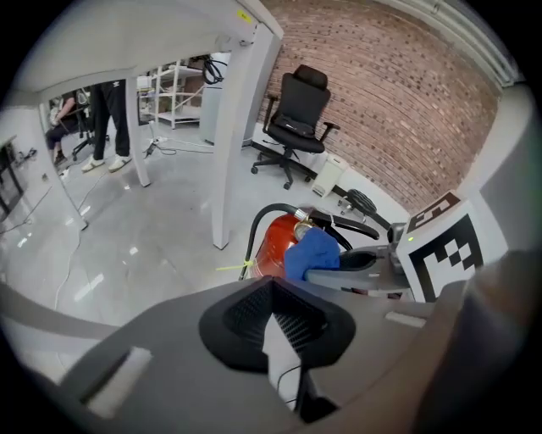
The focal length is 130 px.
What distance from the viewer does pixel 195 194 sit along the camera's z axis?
77.6 cm

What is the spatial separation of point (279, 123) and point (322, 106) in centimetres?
58.5

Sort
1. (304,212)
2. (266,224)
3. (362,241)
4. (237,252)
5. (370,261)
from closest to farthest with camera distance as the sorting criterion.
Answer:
(370,261) < (304,212) < (237,252) < (266,224) < (362,241)

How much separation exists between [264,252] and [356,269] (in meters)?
0.152

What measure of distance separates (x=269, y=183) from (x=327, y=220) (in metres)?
1.003

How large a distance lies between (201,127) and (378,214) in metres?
2.478

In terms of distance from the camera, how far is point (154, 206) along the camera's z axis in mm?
610

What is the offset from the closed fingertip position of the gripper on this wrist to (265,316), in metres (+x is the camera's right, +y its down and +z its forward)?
(-0.011, 0.032, -0.020)

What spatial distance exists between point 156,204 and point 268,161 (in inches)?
38.99

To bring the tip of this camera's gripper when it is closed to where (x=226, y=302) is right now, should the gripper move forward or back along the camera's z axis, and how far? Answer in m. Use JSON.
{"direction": "back", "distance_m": 0.050}

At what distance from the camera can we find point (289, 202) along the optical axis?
101.8 cm

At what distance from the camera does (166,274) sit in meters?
0.417

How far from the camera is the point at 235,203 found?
824 mm

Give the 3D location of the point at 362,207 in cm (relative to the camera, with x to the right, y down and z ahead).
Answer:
(80.2, -6.5, 96.2)

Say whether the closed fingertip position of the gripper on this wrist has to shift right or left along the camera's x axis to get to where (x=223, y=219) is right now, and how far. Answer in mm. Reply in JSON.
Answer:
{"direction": "left", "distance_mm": 166}

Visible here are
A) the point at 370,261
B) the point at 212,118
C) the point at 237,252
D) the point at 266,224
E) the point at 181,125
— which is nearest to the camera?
the point at 370,261

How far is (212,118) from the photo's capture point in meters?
1.209

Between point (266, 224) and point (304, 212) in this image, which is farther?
point (266, 224)

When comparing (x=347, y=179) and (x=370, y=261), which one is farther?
(x=347, y=179)

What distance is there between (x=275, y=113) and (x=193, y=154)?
3.051 feet

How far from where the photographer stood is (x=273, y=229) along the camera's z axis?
22.6cm

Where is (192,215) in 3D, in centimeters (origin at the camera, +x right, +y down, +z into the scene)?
(-42.9, 0.5, 66.0)

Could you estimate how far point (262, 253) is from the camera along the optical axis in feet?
0.778

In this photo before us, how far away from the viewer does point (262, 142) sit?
1.639m

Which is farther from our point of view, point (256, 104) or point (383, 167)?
point (256, 104)

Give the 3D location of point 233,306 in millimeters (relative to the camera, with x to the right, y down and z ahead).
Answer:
(-19, 49, 59)

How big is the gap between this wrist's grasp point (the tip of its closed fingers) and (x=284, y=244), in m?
0.097
